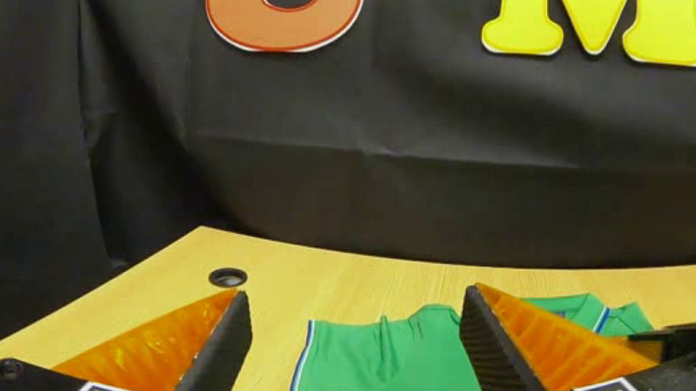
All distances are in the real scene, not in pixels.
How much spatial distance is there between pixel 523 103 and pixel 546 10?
0.470 feet

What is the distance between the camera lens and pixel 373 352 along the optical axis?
0.414 metres

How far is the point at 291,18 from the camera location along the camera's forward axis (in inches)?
22.32

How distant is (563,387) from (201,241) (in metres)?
0.619

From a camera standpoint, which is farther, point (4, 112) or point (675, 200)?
point (4, 112)

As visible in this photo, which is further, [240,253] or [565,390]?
[240,253]

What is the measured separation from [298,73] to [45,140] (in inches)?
18.52

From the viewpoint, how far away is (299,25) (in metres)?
0.566

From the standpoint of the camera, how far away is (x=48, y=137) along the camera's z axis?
2.031ft

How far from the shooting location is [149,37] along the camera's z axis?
619 millimetres

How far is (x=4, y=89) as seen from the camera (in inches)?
20.81

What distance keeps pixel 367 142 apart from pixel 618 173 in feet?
1.135

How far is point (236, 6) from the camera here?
23.05 inches

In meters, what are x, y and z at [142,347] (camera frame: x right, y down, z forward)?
(-0.058, 0.052, 0.108)

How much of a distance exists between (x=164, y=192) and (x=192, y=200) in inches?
2.54

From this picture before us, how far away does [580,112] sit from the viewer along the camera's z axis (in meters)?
0.484

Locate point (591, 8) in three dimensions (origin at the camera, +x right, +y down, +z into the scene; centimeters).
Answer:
(31.5, -25.8, 44.1)

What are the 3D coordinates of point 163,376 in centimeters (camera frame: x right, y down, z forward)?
(-4.7, 5.5, 9.6)

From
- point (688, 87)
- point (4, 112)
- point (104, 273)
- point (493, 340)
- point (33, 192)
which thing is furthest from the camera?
point (104, 273)

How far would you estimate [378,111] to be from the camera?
0.566 meters

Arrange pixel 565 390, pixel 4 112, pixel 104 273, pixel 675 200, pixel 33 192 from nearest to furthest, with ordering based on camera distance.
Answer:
pixel 565 390 → pixel 675 200 → pixel 4 112 → pixel 33 192 → pixel 104 273

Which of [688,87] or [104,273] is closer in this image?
[688,87]

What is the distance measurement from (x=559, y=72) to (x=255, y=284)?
19.35 inches
